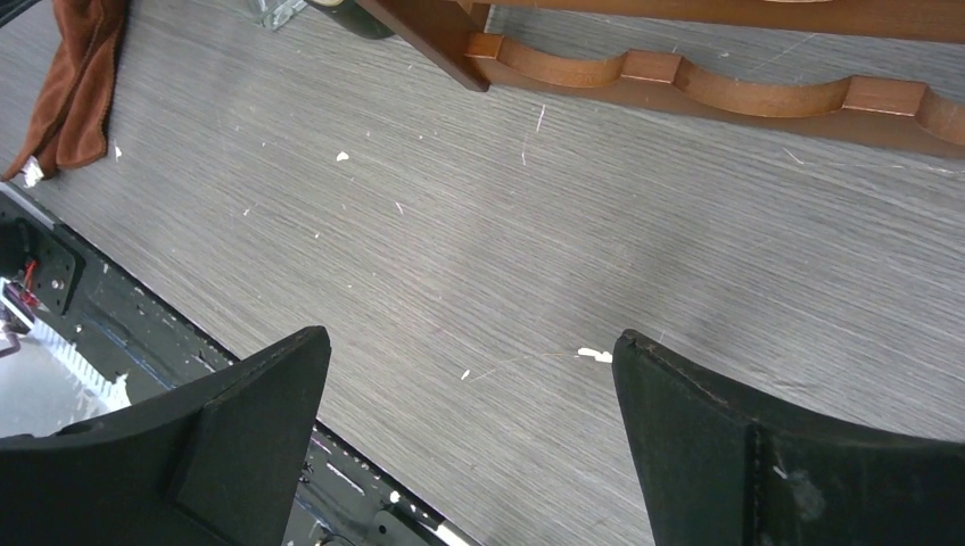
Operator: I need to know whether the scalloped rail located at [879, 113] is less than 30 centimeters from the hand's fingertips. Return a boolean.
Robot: true
